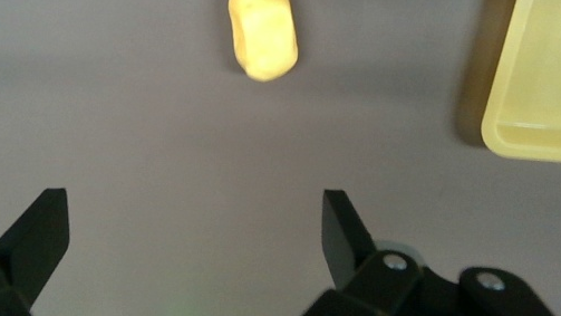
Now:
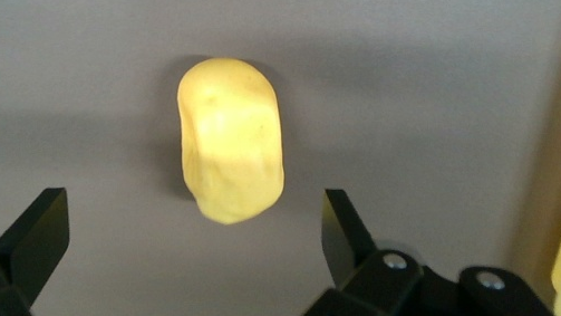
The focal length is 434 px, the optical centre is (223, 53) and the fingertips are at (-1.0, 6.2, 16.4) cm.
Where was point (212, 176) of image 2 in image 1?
[252, 50]
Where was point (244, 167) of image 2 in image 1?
[271, 43]
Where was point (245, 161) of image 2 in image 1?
[272, 40]
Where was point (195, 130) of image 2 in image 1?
[241, 24]
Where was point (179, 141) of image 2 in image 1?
[231, 34]
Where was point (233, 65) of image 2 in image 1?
out of view
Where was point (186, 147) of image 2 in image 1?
[236, 37]
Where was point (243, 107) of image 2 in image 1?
[269, 8]
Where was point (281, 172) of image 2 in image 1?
[295, 46]
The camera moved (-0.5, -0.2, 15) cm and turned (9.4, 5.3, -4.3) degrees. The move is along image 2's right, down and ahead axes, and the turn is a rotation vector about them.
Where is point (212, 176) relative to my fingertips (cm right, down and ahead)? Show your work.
In image 1: (252, 50)
Lens distortion: small
With the camera's turn undone = (252, 50) rotated by (-9.4, -5.3, 4.3) degrees = (209, 122)
Shift in y = 122 - 176 = -54 px
Pixels from centre = 122 - 53 = 69 px
Depth = (focal length × move down - pixels from centre × move ahead) / shift = (434 × (-0.2) - 69 × 15) / (-54) = (-86.8 - 1035) / (-54) = -1121.8 / (-54) = 20.8 cm
Right of the camera = (x - centre x) × depth / focal length = (212 - 223) × 20.8 / 434 = -0.5 cm
Down from the camera = (y - centre y) × depth / focal length = (176 - 53) × 20.8 / 434 = 5.9 cm
Offset = (right, down, depth) - fingertips = (-0.5, 5.9, 20.8) - (-1.0, 6.2, 16.4) = (0.5, -0.3, 4.4) cm
Is that point where the fingertips would close? no
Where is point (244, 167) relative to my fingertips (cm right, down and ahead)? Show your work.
In image 1: (271, 43)
Lens distortion: small
With the camera's turn undone = (271, 43) rotated by (-9.4, -5.3, 4.3) degrees = (229, 117)
Shift in y = 117 - 167 = -50 px
Pixels from centre = 117 - 53 = 64 px
Depth = (focal length × move down - pixels from centre × move ahead) / shift = (434 × (-0.2) - 64 × 15) / (-50) = (-86.8 - 960) / (-50) = -1046.8 / (-50) = 20.9 cm
Right of the camera = (x - centre x) × depth / focal length = (244 - 223) × 20.9 / 434 = 1.0 cm
Down from the camera = (y - centre y) × depth / focal length = (167 - 53) × 20.9 / 434 = 5.5 cm
Offset = (right, down, depth) - fingertips = (1.0, 5.5, 20.9) - (-1.0, 6.2, 16.4) = (2.0, -0.7, 4.5) cm
Is that point where the fingertips would close? no
